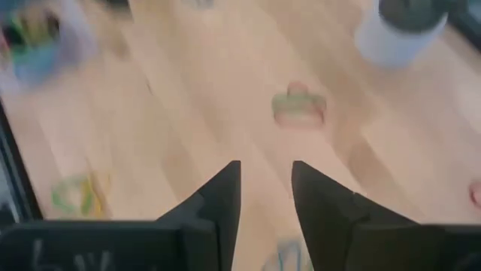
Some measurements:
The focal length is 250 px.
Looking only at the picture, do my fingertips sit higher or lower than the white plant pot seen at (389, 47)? lower
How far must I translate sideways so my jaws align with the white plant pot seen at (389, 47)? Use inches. 8 inches right
